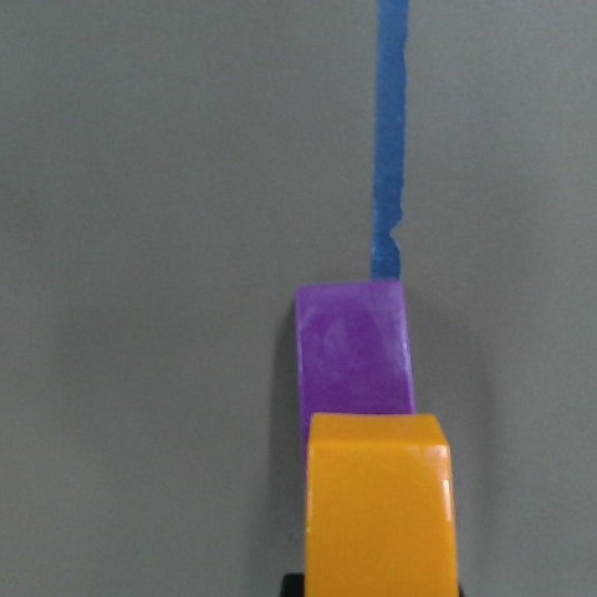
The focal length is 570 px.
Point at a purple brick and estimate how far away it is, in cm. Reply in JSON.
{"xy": [353, 353], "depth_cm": 17.3}
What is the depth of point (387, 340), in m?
0.172
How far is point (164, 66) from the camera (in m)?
0.190
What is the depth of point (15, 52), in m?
0.192
